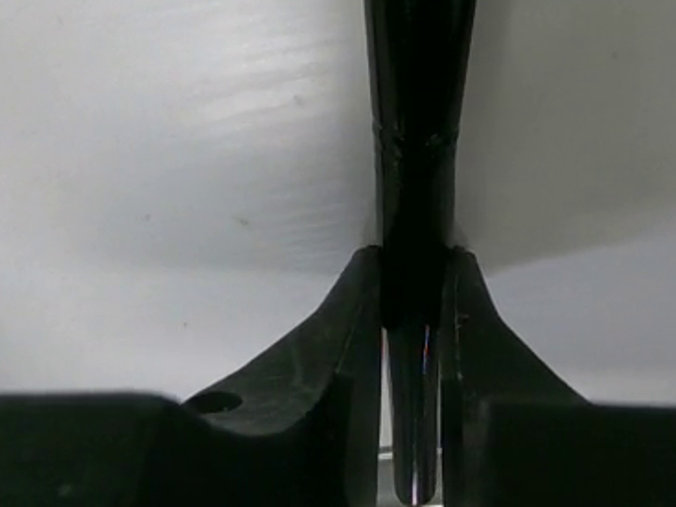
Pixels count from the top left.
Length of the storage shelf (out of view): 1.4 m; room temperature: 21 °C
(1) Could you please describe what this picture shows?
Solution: Two dark gripper fingers are closed around a long, glossy black object, seen against a pale, smooth surface.
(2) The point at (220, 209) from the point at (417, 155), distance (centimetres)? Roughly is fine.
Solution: 5 centimetres
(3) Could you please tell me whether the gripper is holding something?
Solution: Yes, it is.
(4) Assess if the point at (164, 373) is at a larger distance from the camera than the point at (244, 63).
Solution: yes
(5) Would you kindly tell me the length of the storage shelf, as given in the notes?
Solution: 1.4 m
